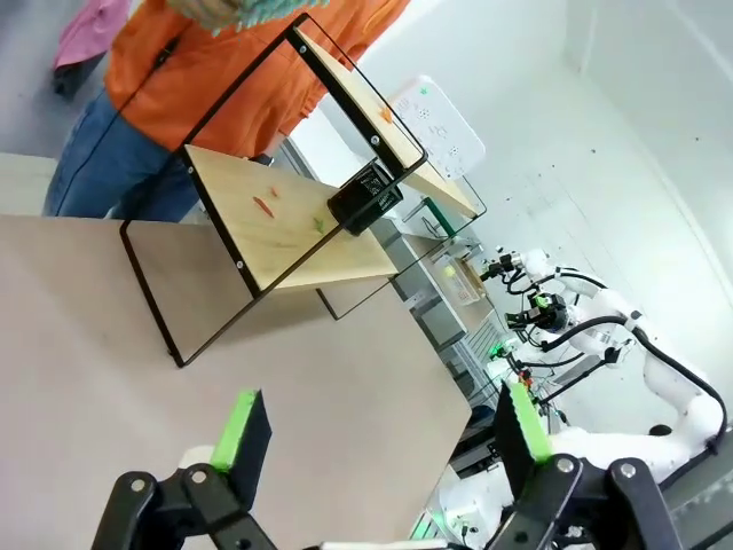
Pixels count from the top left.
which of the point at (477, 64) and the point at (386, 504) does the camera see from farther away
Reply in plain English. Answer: The more distant is the point at (477, 64).
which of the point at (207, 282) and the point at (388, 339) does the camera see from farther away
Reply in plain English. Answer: The more distant is the point at (388, 339).
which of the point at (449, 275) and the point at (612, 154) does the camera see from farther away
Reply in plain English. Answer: The more distant is the point at (612, 154).
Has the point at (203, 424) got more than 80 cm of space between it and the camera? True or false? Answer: False.
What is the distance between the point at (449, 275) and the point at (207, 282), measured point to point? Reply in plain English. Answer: It's about 175.1 cm.
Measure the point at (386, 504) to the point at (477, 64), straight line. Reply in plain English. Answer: My estimate is 291.1 cm.
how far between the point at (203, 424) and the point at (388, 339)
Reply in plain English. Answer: The distance is about 58.4 cm.
